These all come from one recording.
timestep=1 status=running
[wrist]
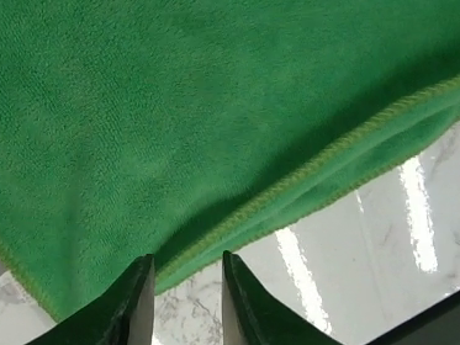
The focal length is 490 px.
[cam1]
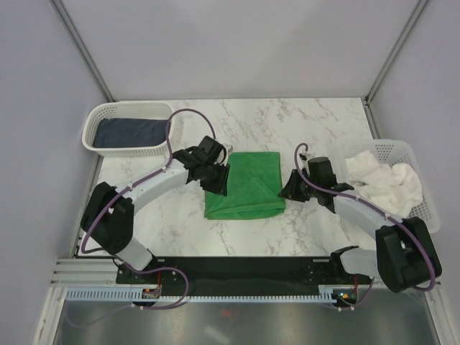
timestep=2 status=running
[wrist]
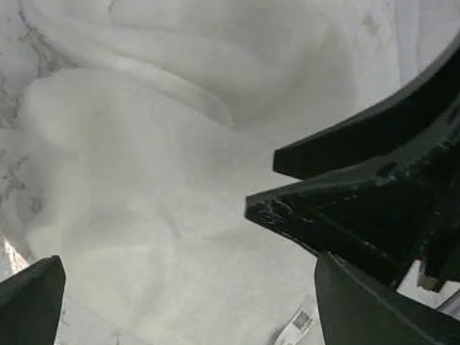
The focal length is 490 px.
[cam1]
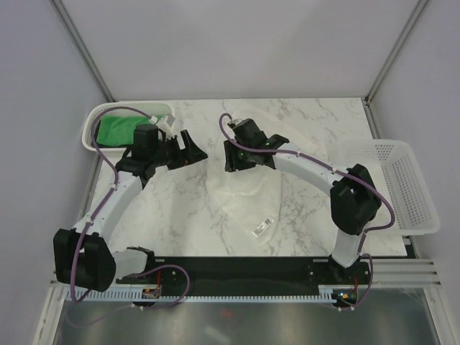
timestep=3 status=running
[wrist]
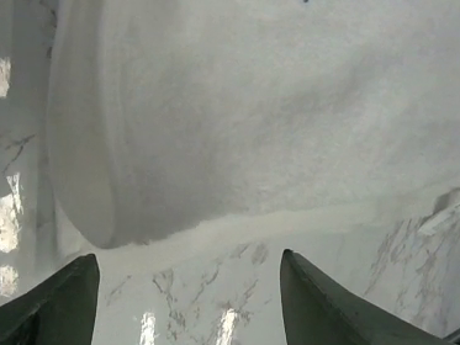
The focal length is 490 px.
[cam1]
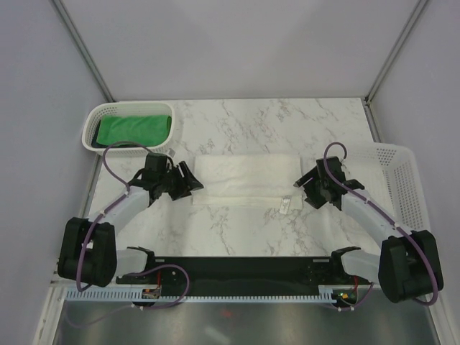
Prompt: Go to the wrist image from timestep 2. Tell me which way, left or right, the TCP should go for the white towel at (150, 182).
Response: left

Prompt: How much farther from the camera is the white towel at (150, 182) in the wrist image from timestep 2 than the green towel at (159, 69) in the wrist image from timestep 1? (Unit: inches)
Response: 6.7

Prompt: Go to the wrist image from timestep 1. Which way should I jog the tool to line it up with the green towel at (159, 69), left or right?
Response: left

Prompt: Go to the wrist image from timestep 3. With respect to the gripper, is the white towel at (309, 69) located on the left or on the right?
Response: right

